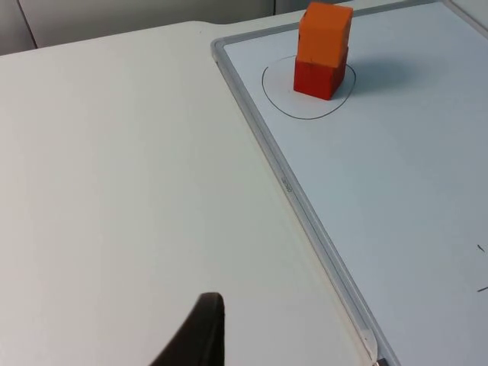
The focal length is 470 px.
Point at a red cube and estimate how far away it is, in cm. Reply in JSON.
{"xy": [321, 78], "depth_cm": 57.2}
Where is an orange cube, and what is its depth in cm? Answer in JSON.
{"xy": [324, 31], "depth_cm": 52.4}
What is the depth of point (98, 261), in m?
0.453
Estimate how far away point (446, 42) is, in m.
0.676
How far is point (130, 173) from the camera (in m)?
0.529
